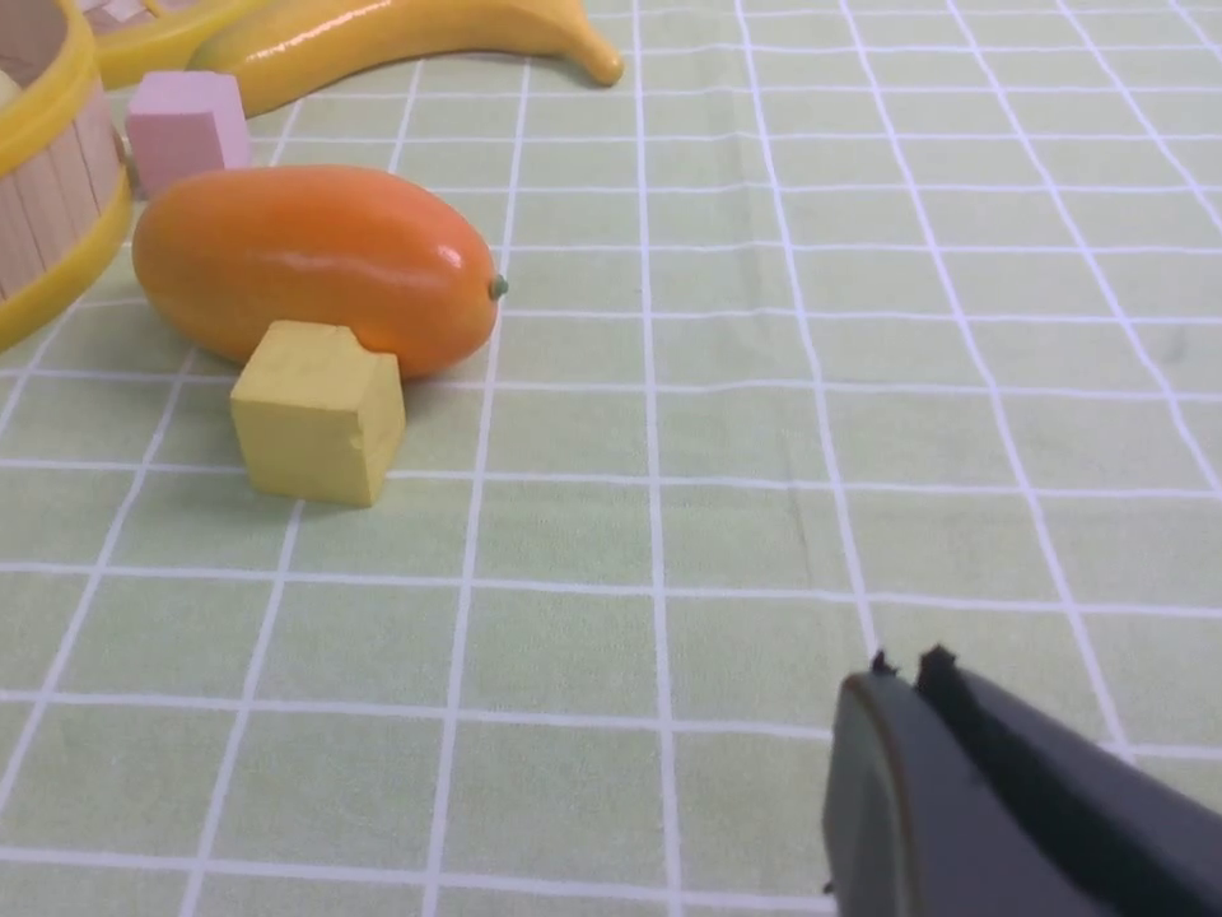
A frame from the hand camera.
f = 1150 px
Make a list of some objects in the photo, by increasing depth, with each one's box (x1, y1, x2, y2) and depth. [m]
1. yellow cube: [230, 321, 405, 507], 0.296 m
2. pink block: [126, 71, 252, 199], 0.415 m

